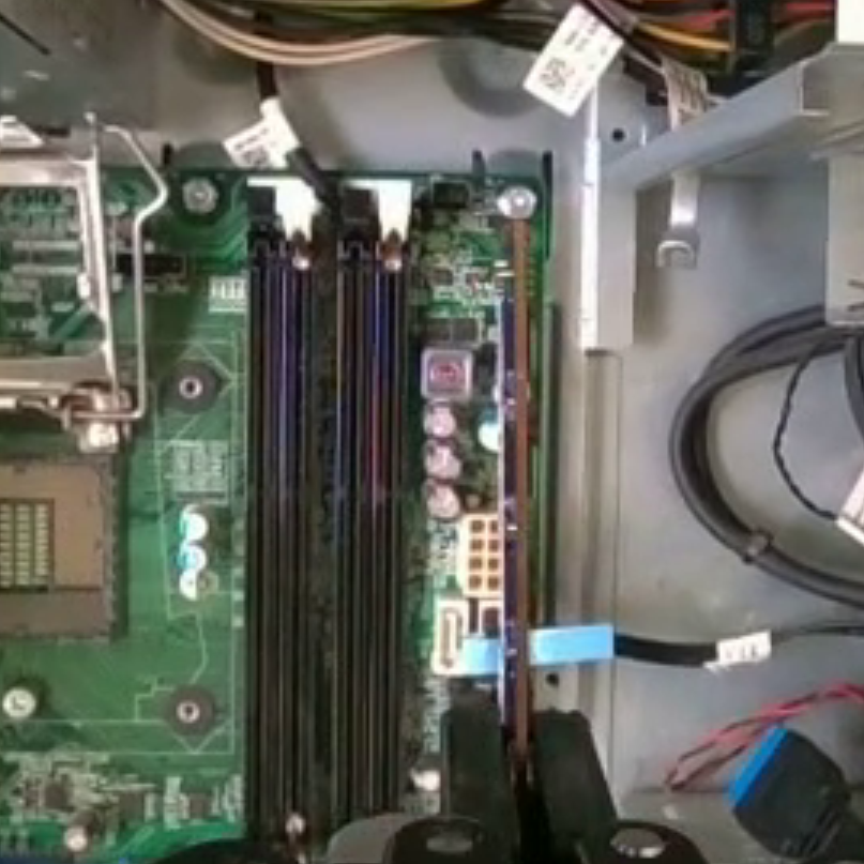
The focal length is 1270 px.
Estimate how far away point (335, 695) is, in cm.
28.9
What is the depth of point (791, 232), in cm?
30.8
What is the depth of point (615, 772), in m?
0.314
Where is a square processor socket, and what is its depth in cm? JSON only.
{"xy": [24, 528], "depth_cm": 28.8}
